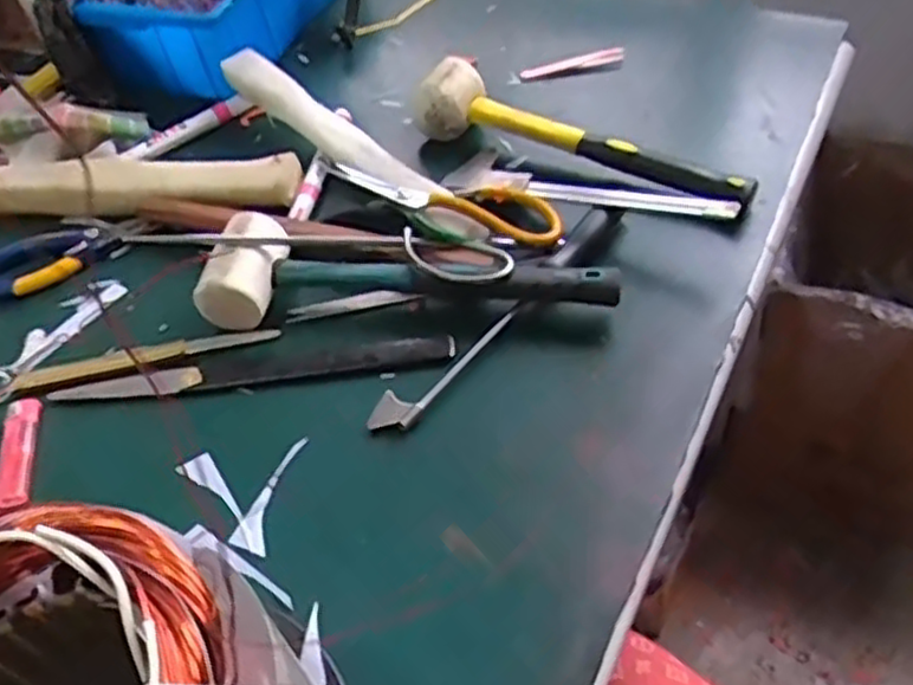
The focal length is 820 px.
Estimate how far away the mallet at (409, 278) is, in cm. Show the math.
Endpoints: (197, 286), (621, 283)
Actual size ≈ 29.2 cm
Size in the image = √((621 − 197)² + (286 − 283)²) = 424 px
Distance = focal length × actual size / size in the image = 820 × 29.2 / 424 = 56.5 cm
